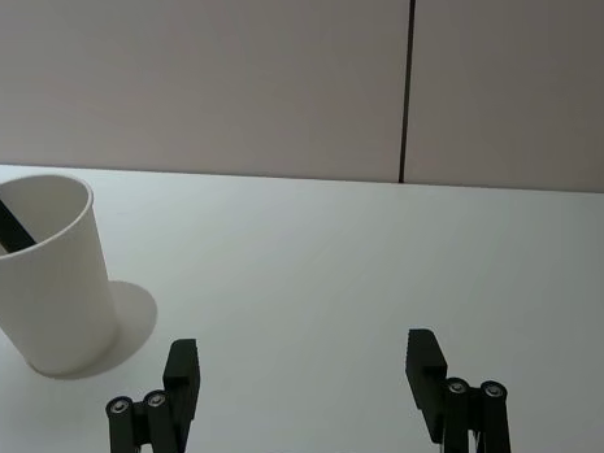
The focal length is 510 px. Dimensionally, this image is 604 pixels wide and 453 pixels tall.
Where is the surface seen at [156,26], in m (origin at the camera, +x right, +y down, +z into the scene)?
(-0.128, -0.177, 0.439)

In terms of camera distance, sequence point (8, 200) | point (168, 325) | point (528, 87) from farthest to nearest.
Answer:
point (528, 87), point (168, 325), point (8, 200)

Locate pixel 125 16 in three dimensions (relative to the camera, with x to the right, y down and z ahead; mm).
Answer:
(-156, -186, 437)

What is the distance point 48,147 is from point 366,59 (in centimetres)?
35.3

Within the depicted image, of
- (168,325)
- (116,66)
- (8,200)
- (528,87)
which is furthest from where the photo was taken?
(116,66)

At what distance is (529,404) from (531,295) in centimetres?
9.5

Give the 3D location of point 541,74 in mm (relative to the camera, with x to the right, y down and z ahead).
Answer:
(196, -125, 416)

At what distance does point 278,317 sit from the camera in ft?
1.233

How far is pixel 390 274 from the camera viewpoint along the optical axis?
16.00 inches

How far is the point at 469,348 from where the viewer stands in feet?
1.143

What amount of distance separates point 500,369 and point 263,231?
0.721 ft

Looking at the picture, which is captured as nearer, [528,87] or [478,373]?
[478,373]

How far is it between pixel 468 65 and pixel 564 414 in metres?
0.270

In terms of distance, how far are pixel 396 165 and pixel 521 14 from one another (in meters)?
0.167

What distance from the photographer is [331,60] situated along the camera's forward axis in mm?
436

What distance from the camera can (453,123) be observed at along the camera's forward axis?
456 mm

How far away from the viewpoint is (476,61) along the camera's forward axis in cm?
41.8

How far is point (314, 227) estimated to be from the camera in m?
0.455

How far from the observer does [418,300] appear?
0.384 metres

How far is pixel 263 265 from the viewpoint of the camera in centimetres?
42.0

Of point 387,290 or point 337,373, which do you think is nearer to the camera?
point 337,373

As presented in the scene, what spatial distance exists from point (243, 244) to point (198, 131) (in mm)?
137

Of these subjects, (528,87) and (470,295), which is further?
(528,87)
